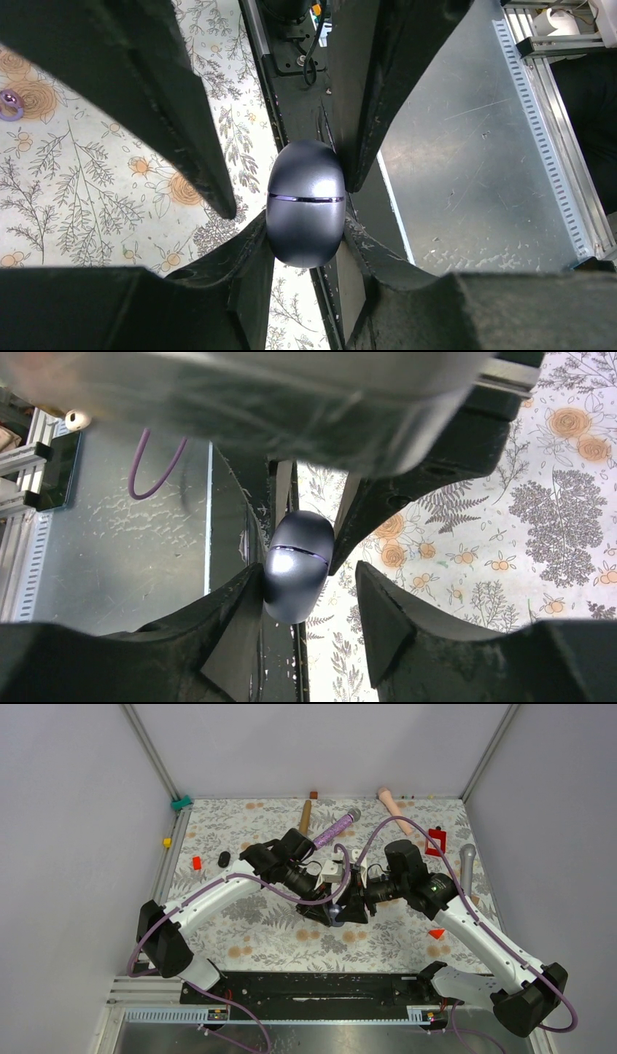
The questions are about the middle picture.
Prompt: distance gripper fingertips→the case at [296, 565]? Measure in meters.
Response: ~0.022 meters

